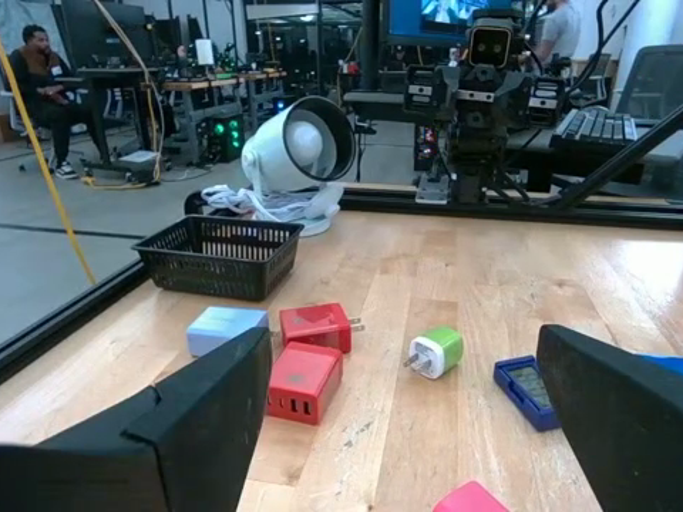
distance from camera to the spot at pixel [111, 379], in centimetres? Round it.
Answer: 37 cm
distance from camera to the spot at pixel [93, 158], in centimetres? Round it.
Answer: 471 cm
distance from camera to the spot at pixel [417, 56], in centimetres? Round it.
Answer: 117 cm
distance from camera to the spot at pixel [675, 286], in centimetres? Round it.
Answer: 49 cm
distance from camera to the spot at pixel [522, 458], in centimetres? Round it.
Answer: 28 cm
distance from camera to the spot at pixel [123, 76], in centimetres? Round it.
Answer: 412 cm
